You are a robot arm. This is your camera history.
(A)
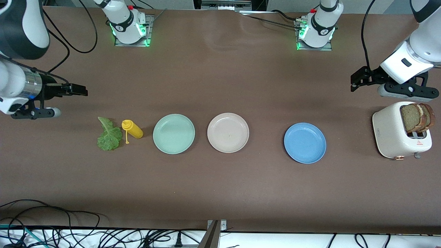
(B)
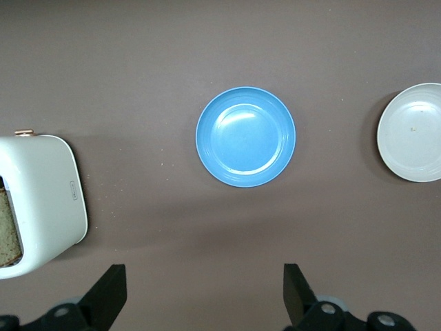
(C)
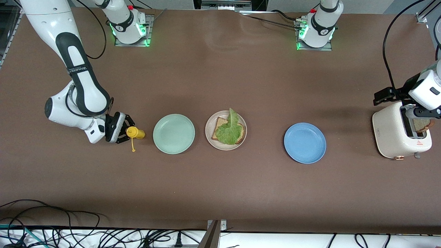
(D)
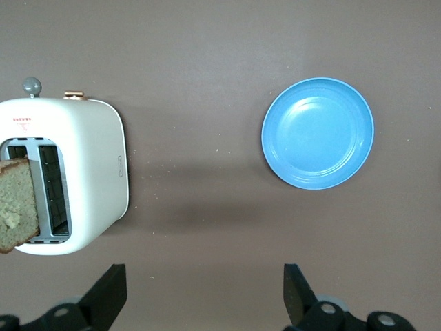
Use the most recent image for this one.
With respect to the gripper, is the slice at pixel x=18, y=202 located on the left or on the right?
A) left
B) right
A
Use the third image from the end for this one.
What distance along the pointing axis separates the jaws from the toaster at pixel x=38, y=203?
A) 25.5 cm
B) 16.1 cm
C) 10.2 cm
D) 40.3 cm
A
